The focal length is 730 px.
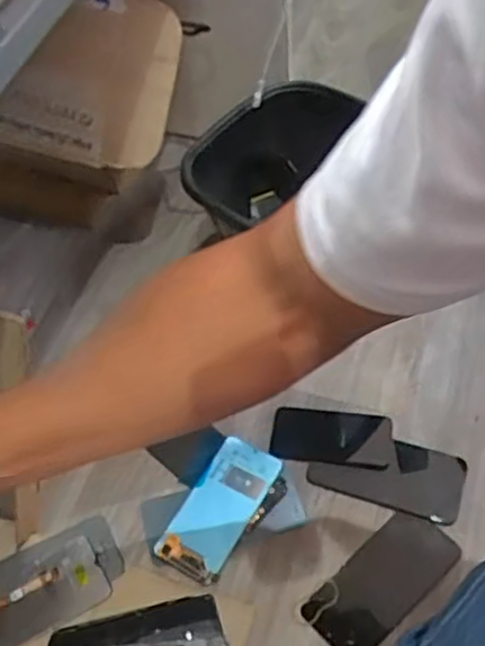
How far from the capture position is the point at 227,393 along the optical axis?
0.417m

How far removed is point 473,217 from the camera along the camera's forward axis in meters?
0.277

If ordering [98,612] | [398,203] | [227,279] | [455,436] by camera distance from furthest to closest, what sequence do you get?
1. [455,436]
2. [98,612]
3. [227,279]
4. [398,203]

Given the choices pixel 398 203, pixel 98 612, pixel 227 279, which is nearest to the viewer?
pixel 398 203

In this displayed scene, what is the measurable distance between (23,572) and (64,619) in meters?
0.068

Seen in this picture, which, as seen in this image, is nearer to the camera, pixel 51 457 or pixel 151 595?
pixel 51 457

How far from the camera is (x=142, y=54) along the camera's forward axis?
0.857 m

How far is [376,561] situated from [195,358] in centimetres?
41.4

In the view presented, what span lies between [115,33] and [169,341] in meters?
0.558

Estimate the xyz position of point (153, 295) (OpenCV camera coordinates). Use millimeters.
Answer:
(-50, -15, 409)

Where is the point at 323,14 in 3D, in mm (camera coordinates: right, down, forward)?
(138, -525, 1265)

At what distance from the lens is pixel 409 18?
1309mm

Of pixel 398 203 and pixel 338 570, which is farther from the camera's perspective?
pixel 338 570

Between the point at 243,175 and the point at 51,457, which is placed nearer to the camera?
the point at 51,457

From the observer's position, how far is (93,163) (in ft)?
2.860

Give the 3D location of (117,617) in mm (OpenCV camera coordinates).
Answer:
(-119, 280, 677)

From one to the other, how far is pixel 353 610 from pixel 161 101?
0.586 metres

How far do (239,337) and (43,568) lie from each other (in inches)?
17.21

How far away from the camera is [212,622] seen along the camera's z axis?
0.676m

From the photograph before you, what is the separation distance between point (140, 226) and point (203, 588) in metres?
0.519

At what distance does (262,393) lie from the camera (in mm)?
423

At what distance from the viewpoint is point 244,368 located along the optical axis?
1.336ft

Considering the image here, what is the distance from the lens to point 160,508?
76.0cm
